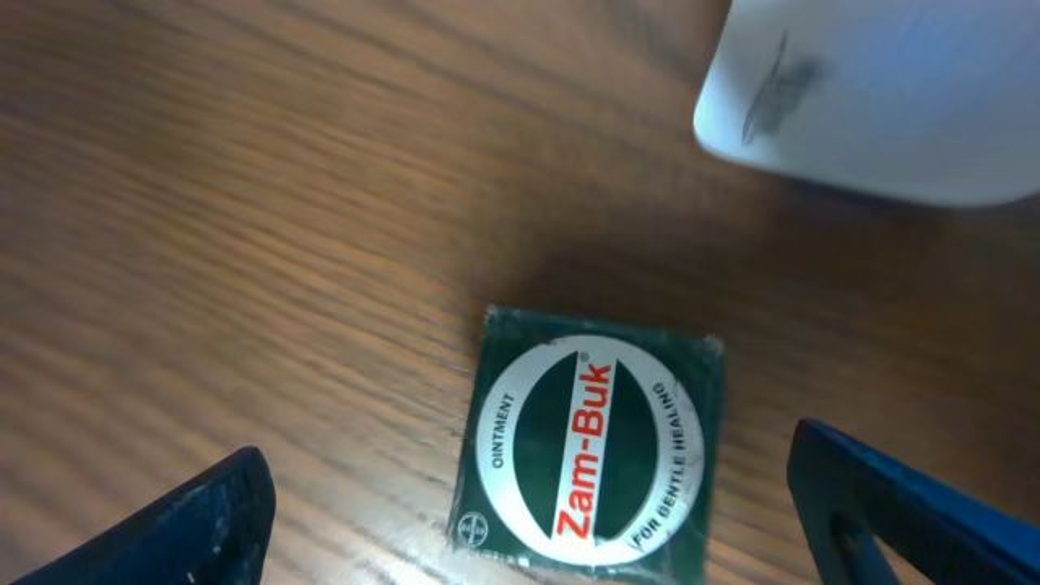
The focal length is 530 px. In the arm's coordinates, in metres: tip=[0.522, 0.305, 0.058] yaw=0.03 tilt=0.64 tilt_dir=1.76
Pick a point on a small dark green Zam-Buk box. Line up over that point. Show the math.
Small dark green Zam-Buk box: at (582, 488)
Going straight down, the gripper lands at: (534, 459)
Offset right in the image: about 0.012 m
Offset up in the image: about -0.007 m
Image right, in the arm's axes = (cos(yaw), sin(yaw)) = (cos(0.03), sin(0.03)) = (1.000, 0.030)
Image up, in the arm's axes = (-sin(yaw), cos(yaw)) = (-0.030, 1.000)
Move = offset right * image right + offset up * image up = 0.012 * (1.000, 0.030) + (-0.007) * (-0.030, 1.000) = (0.012, -0.007) m
Goal = tip + move = (0.522, 0.305) + (0.012, -0.007) = (0.534, 0.298) m
Length of the move = sqrt(0.012^2 + (-0.007)^2) = 0.014 m
Lined up before the move (within 0.02 m)? 0.014 < 0.02, so yes
